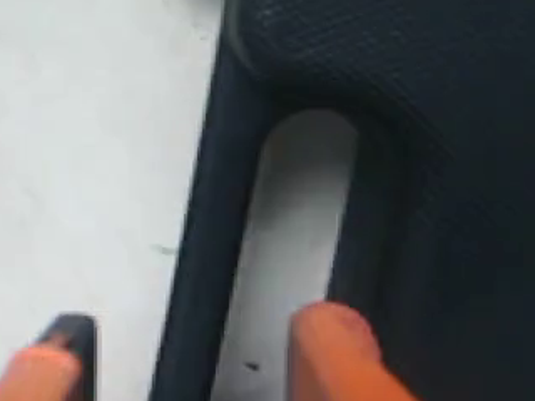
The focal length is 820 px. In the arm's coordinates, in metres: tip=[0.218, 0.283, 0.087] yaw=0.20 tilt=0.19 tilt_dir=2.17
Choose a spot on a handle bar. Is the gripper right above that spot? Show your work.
Handle bar: at (198, 221)
Spot straight below the gripper: (210, 271)
Error right in the picture ≈ -0.002 m
Error up in the picture ≈ 0.010 m
Picture right, in the arm's axes = (cos(yaw), sin(yaw)) = (cos(0.20), sin(0.20)) = (0.980, 0.199)
Picture up, in the arm's axes = (-sin(yaw), cos(yaw)) = (-0.199, 0.980)
Move = error right × picture right + error up × picture up = -0.002 × (0.980, 0.199) + 0.010 × (-0.199, 0.980) = (-0.004, 0.009) m
Goal = tip + move = (0.218, 0.283) + (-0.004, 0.009) = (0.214, 0.292) m
Distance to move = √((-0.004)² + 0.009²) = 0.010 m
Lined up (within 0.02 m)? 0.010 < 0.02, so yes
